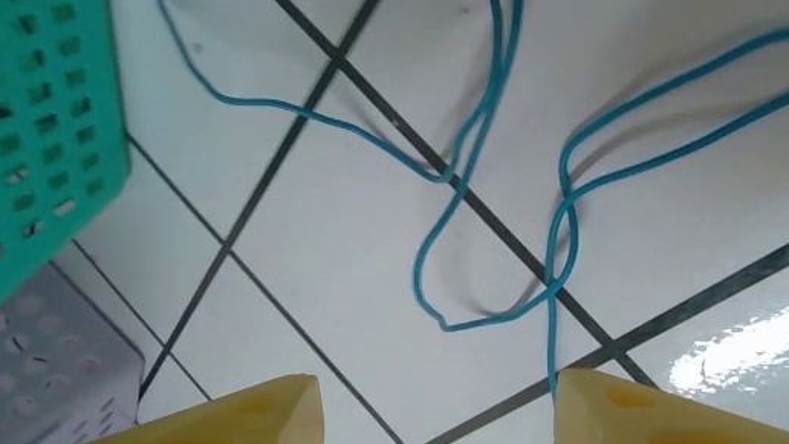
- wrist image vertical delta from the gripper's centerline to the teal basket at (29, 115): up by 1.0 centimeters
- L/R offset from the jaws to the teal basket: left by 11.9 centimeters
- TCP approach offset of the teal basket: 9.9 centimeters
